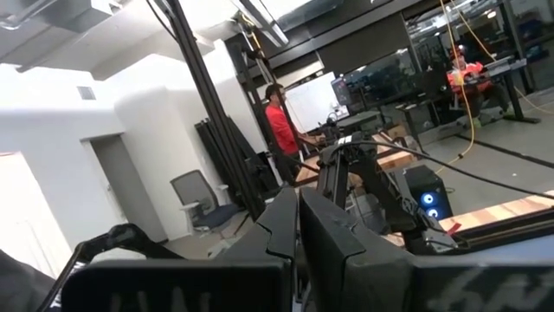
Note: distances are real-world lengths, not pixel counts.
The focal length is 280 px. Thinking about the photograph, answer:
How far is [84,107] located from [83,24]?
194.3 centimetres

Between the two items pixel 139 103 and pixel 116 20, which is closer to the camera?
pixel 116 20

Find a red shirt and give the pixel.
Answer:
(279,130)

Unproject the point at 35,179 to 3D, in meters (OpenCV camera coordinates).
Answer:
(-2.800, 0.311, 3.236)

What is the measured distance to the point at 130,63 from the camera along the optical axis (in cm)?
411.4

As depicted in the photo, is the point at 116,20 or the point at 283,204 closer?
the point at 283,204

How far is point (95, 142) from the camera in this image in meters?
4.12

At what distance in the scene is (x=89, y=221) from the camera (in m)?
3.63

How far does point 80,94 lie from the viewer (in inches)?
160.10

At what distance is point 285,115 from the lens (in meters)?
3.03

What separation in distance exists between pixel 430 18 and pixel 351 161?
4805mm

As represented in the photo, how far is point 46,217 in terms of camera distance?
3.22 meters

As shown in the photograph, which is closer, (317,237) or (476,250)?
(317,237)

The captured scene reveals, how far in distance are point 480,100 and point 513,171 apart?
1.73 meters

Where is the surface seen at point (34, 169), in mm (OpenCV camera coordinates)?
(-2829, 191, 3257)

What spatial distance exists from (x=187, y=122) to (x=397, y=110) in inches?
129.32

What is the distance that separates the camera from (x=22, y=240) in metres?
2.96

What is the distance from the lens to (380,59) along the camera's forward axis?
4457 mm
